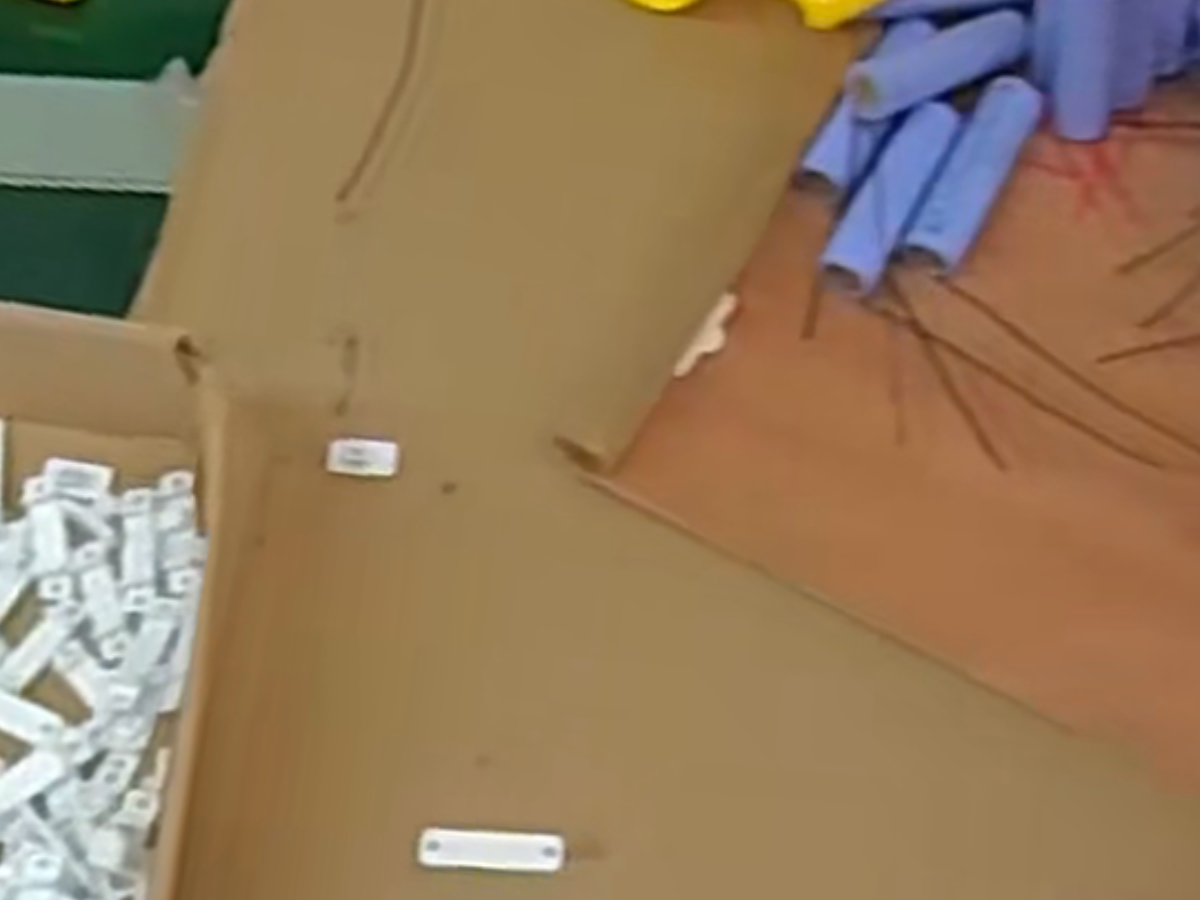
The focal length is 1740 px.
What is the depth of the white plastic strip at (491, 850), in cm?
46.9
